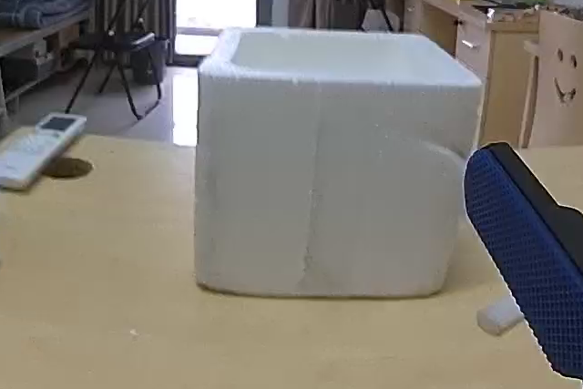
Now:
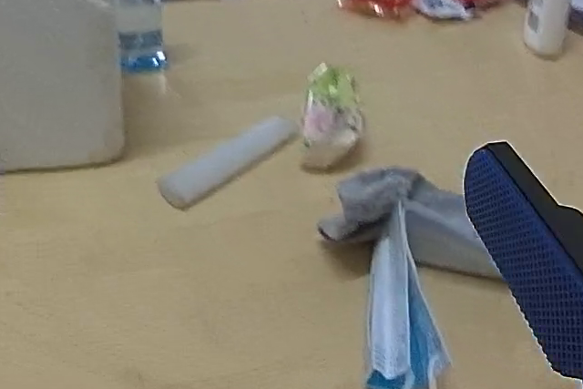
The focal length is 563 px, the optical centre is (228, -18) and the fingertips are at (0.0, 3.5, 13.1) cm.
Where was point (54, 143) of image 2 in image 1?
[391, 276]
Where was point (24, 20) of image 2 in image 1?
[399, 175]
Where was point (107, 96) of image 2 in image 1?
[448, 241]
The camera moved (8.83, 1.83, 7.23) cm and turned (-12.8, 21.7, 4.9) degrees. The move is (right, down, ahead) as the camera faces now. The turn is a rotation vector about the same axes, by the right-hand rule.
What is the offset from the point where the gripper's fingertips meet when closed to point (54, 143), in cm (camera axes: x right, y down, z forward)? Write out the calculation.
Match in image 1: (391, 276)
Lens distortion: too large to triangulate
Depth by eye ≈ 30.9 cm
Right of the camera ≈ -10.2 cm
Down from the camera ≈ 9.4 cm
From the fingertips = (right, down, depth) − fingertips = (-10.2, 9.4, 30.9) − (0.0, 3.5, 13.1) = (-10.2, 5.9, 17.8) cm
Is that point where the fingertips would close? no
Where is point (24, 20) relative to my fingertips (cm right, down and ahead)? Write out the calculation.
Match in image 1: (399, 175)
Lens distortion: too large to triangulate
Depth by eye ≈ 28.2 cm
Right of the camera ≈ -10.8 cm
Down from the camera ≈ 2.0 cm
From the fingertips = (right, down, depth) − fingertips = (-10.8, 2.0, 28.2) − (0.0, 3.5, 13.1) = (-10.8, -1.5, 15.1) cm
Is that point where the fingertips would close? no
